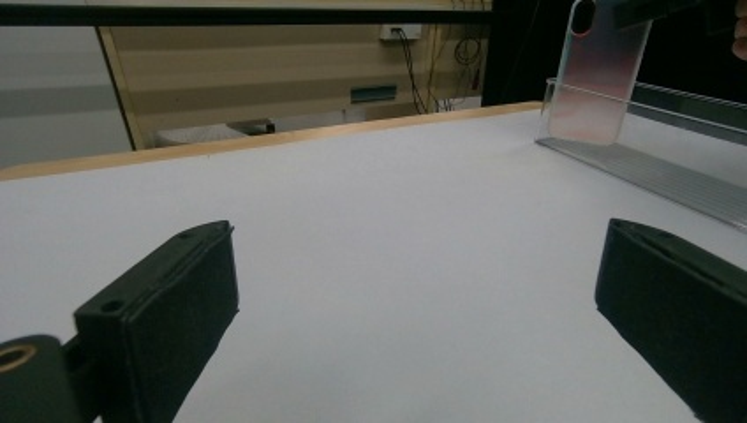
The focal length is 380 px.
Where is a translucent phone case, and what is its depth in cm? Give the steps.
Location: (603, 48)
Edge pixels: (561, 62), (635, 79)
Apparent size = sqrt((635 - 561)^2 + (79 - 62)^2) = 76 px
True size: about 7.4 cm
Distance from the camera = focal length * true size / apparent size = 380 * 7.4 / 76 = 37.0 cm
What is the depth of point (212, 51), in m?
1.244
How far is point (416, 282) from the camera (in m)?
0.234
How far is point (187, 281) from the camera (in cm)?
7.2
